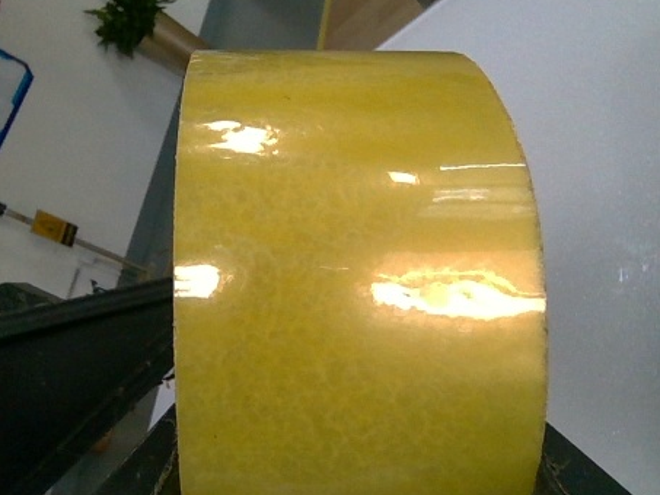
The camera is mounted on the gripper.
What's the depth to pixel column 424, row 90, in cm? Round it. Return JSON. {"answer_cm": 9}
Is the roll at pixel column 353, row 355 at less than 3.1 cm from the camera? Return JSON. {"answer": false}
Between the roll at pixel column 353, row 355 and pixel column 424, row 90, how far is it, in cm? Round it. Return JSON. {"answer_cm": 4}
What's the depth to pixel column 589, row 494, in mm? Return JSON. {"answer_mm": 71}
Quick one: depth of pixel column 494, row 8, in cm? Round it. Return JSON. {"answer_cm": 60}
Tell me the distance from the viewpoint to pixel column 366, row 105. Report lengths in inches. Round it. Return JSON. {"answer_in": 3}
